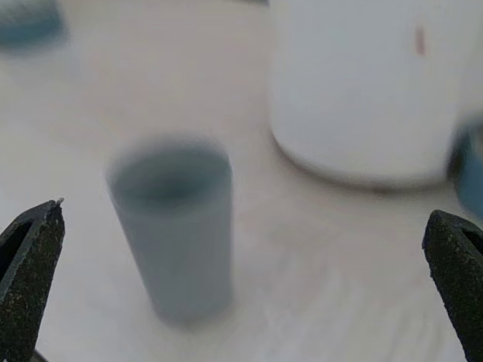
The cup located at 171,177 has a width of 7 centimeters.
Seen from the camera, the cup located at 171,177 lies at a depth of 34 centimeters.
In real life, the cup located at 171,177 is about 13 centimeters long.
